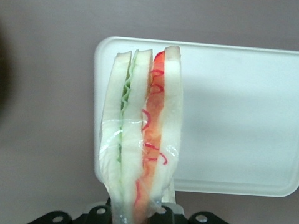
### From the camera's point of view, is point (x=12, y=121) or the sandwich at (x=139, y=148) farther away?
Point (x=12, y=121).

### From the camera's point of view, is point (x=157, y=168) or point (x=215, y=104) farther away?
Point (x=215, y=104).

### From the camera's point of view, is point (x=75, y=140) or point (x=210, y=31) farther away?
Point (x=75, y=140).

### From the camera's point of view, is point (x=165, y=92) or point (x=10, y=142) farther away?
Point (x=10, y=142).

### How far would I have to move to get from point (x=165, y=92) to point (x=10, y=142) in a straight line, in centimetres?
39.4 cm.

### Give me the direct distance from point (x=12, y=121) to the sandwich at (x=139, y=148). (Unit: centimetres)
37.6 cm.

